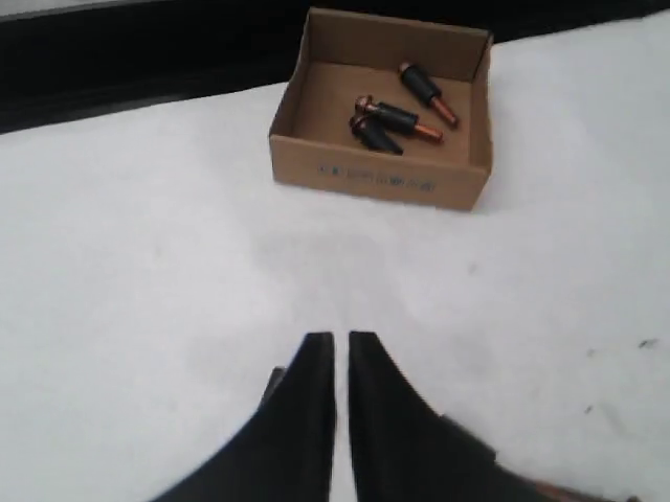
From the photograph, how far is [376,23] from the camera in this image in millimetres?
417

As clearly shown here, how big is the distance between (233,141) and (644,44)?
0.39 meters

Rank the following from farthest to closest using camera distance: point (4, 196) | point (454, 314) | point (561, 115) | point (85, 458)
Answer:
point (561, 115) > point (4, 196) > point (454, 314) > point (85, 458)

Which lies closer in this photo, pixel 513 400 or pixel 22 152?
pixel 513 400

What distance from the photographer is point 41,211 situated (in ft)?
1.20

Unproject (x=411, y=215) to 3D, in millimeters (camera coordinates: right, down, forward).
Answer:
(55, -9, 374)

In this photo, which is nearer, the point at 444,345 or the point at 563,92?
the point at 444,345

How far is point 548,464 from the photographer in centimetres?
28.7

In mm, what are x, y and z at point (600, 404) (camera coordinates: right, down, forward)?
(155, 103, 305)

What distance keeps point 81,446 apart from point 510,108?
39.2 cm

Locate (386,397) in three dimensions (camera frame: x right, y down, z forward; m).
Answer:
(0.008, 0.028, 0.086)

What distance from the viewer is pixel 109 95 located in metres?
0.45

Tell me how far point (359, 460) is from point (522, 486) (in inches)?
1.52

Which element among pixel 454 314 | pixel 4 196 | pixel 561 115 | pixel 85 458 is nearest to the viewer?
pixel 85 458

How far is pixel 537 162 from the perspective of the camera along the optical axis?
0.41 m

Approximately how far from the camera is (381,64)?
0.45 m

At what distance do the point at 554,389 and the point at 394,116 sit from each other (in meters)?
0.22

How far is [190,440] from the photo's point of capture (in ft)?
0.95

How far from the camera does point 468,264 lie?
0.35 m

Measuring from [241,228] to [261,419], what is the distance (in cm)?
29.0

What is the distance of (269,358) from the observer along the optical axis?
0.32 m

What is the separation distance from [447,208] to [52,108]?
33.0cm
